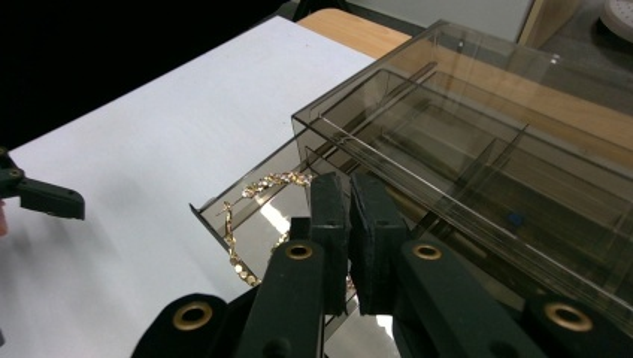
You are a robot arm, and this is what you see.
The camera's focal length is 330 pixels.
Input: farther from camera: pixel [60, 205] or pixel [179, 200]?
Output: pixel [179, 200]
Input: Please tell me whether pixel [475, 227] or pixel [359, 106] is farther from the camera.
Output: pixel [359, 106]
Input: how far away is pixel [436, 211] from the camera in this shot
Use centimeters. Roughly is fine. Leave out the unit.
Output: 13
